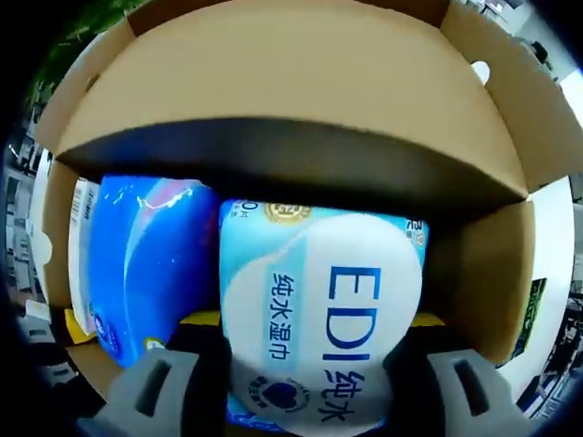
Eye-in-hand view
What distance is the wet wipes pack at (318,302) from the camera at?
6.6 centimeters.
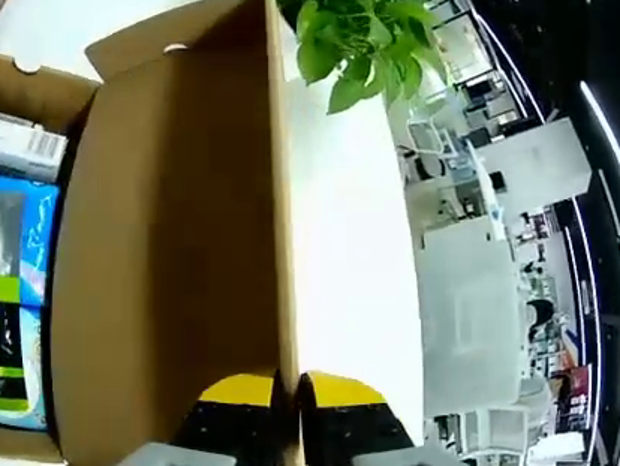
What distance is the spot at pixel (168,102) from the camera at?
18.8 centimeters.
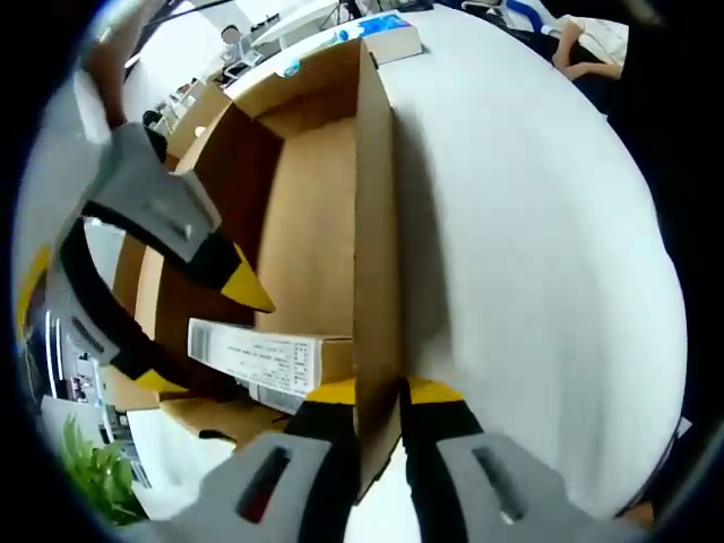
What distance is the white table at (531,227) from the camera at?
14.9 centimeters.
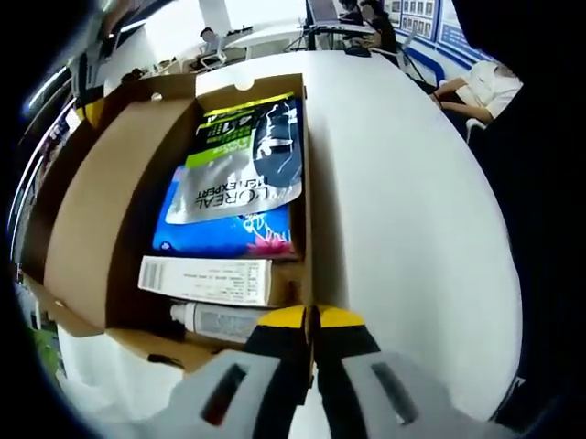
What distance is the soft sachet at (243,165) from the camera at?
15.5 centimeters.
